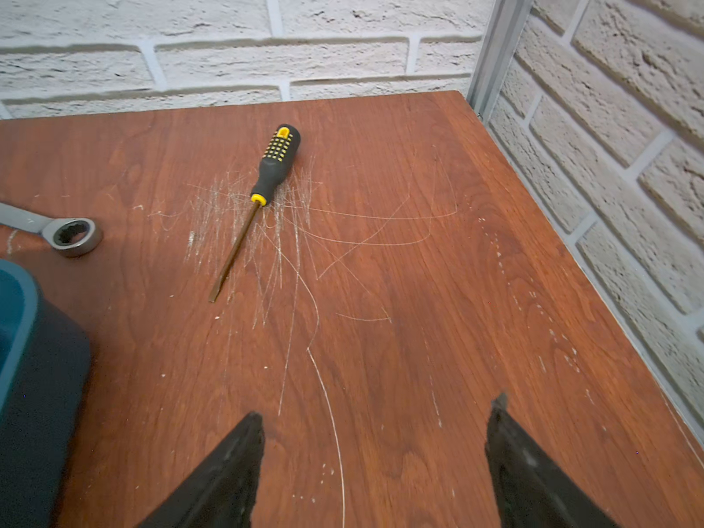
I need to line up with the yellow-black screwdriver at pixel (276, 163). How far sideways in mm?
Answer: 105mm to the left.
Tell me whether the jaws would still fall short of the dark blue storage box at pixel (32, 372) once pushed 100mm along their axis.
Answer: No.
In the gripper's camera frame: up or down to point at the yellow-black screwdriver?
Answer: Up.
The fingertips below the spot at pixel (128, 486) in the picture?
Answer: No.
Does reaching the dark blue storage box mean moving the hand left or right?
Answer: Left.
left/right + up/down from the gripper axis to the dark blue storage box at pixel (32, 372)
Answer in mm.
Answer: 179mm to the left and 26mm down.
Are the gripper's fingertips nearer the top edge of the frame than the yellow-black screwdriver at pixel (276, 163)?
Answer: No.
